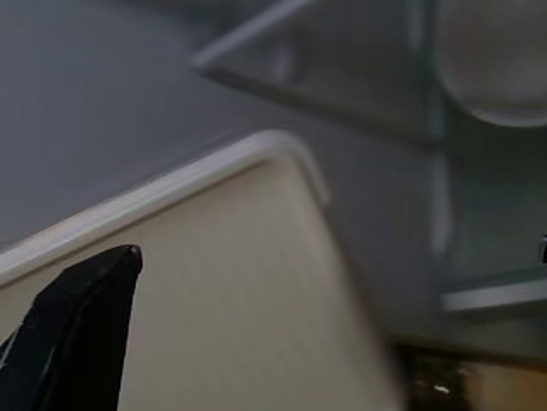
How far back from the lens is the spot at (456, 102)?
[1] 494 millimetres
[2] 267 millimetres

[1]

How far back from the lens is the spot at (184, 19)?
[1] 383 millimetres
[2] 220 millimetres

[1]

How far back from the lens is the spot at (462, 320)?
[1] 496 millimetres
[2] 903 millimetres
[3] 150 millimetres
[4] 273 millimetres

[1]

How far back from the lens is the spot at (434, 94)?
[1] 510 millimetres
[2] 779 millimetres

[1]

